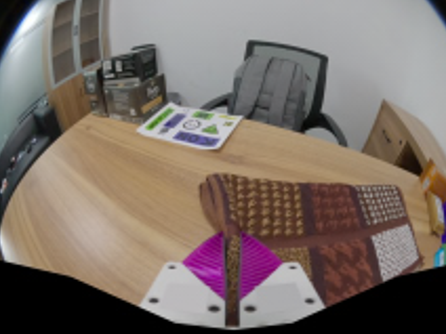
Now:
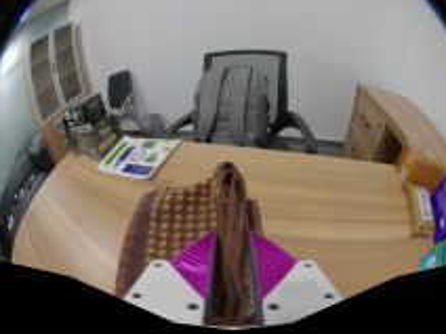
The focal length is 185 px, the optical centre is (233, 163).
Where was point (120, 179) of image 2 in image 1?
[173, 147]
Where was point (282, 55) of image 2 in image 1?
[324, 59]
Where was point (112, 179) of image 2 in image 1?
[160, 146]
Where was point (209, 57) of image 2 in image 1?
[252, 45]
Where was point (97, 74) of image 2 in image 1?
[119, 44]
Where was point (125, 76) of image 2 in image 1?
[150, 50]
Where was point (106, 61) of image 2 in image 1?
[131, 33]
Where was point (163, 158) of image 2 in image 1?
[228, 131]
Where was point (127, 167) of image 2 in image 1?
[179, 134]
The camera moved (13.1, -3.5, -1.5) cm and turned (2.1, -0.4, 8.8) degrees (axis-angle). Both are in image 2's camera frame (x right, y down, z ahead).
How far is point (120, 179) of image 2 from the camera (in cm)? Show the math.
Same point in image 1: (173, 147)
Lens distortion: too large to triangulate
Depth by eye: about 33.6 cm
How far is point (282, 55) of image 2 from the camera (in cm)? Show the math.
Same point in image 1: (324, 59)
Lens distortion: too large to triangulate
Depth by eye: about 72.8 cm
